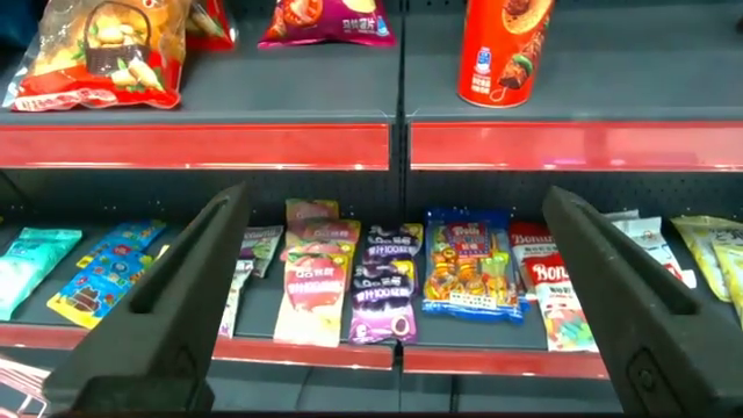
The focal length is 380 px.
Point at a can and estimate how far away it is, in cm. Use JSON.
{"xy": [506, 23], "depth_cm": 28.4}
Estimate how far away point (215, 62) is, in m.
0.443
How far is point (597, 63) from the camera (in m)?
0.367
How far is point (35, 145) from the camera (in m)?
0.363
